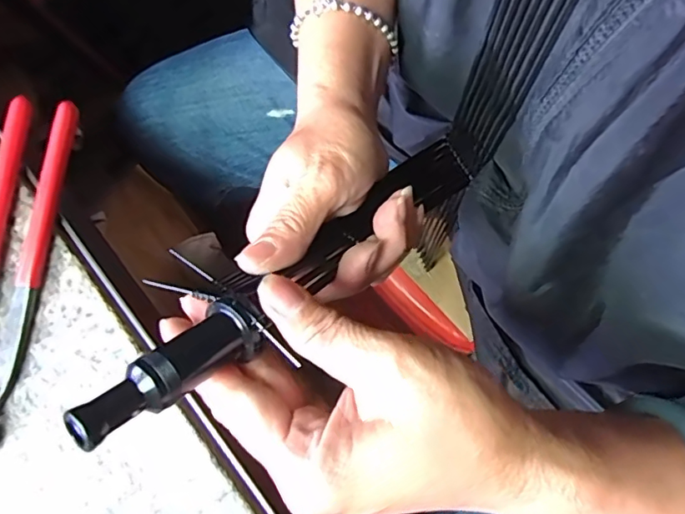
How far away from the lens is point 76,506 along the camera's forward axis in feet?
0.930

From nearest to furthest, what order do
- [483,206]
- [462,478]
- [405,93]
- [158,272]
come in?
1. [462,478]
2. [483,206]
3. [405,93]
4. [158,272]

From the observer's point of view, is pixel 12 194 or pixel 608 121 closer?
pixel 608 121

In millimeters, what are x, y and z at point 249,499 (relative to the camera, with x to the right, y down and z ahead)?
(-49, 127, 278)

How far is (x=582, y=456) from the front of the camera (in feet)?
0.597

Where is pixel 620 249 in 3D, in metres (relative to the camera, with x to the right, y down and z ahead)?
(0.116, -0.003, 0.223)

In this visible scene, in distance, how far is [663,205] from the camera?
196mm

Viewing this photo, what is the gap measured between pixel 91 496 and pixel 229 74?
13.01 inches

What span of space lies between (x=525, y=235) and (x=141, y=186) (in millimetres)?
953

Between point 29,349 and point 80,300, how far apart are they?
3.9 cm

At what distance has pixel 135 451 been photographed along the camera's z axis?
28.4 centimetres

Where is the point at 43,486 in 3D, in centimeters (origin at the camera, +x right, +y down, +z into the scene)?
(-16.3, 12.5, 28.6)

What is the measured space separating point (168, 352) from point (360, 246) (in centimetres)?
9.5

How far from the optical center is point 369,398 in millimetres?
172

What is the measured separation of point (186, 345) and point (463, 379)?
91 mm

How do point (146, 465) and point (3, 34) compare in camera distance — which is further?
point (3, 34)

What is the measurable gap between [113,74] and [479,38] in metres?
0.898

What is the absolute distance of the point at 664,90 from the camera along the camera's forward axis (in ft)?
0.494

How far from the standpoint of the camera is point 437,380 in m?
0.167

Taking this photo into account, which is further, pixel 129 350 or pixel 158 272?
pixel 158 272

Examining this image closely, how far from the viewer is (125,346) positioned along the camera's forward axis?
0.291 meters

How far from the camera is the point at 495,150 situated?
0.324 meters

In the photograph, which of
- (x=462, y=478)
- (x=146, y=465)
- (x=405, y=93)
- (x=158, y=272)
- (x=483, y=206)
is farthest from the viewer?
(x=158, y=272)
